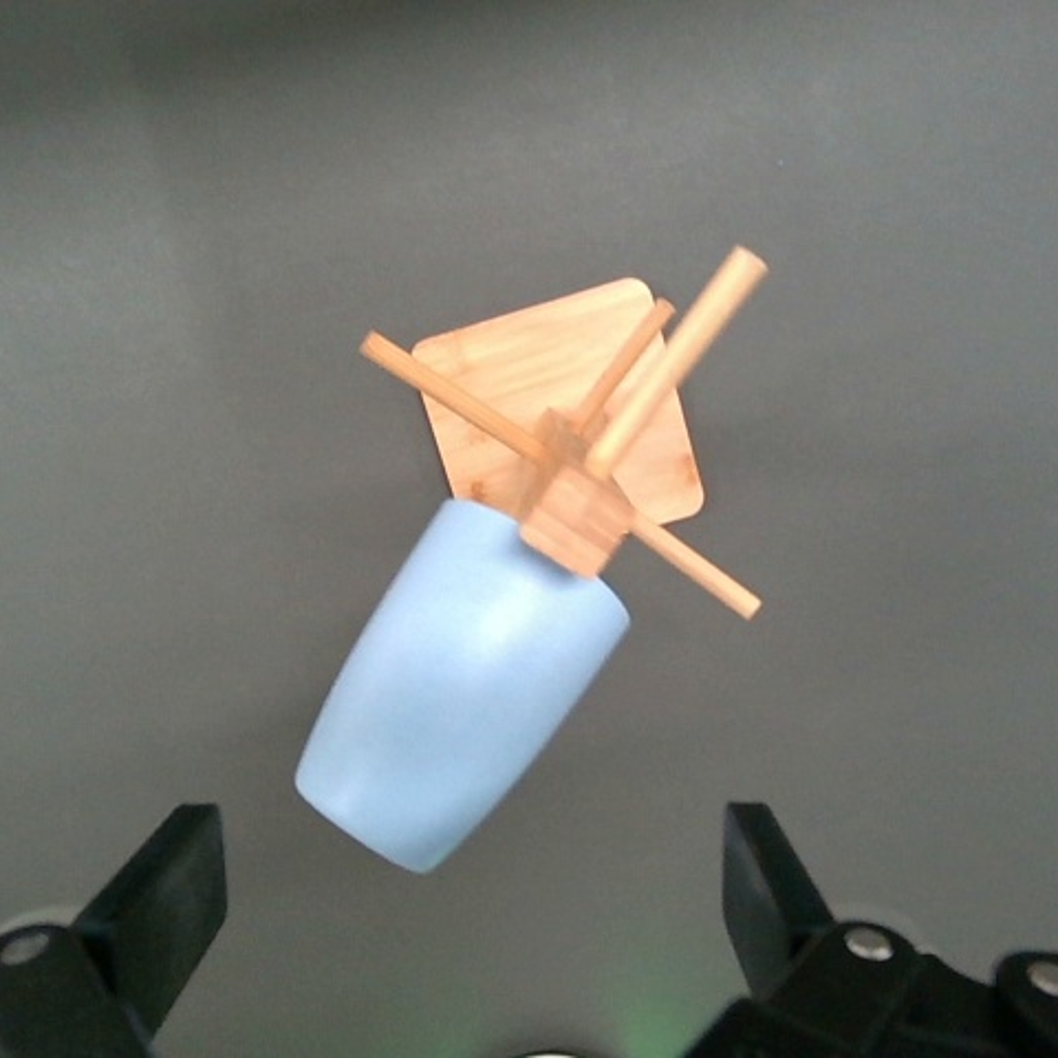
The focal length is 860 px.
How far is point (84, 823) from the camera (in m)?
0.634
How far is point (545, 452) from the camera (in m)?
0.325
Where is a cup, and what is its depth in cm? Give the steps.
Position in the image: (486, 640)
Edges: (365, 630), (538, 751)
Span in pixels = √((538 - 365)² + (751 - 630)²) = 211 px
Real span ≈ 6.8 cm
Distance from the camera = focal length × real span / span in pixels = 860 × 6.8 / 211 = 27.7 cm
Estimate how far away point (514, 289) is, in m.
0.558
